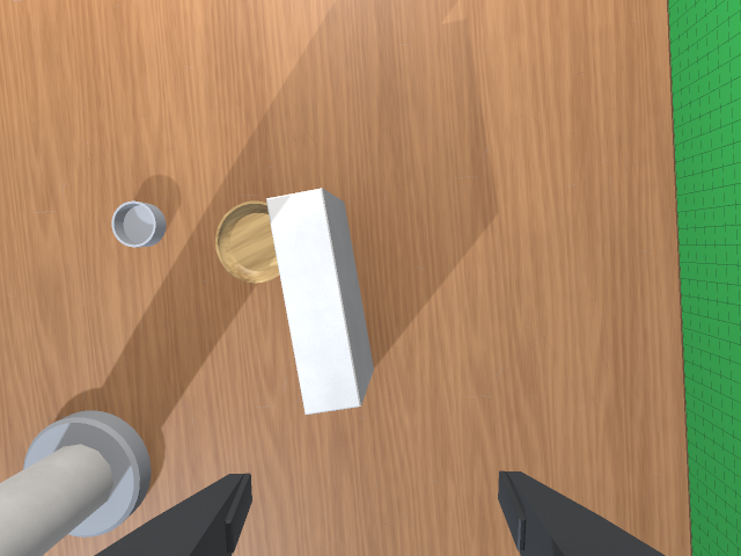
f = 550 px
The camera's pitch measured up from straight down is 6°.
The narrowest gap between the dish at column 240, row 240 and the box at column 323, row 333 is 0.2 in.
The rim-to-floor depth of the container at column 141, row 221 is 0.5 in.
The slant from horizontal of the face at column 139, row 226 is 0°.
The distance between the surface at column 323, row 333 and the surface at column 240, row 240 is 5.1 in.
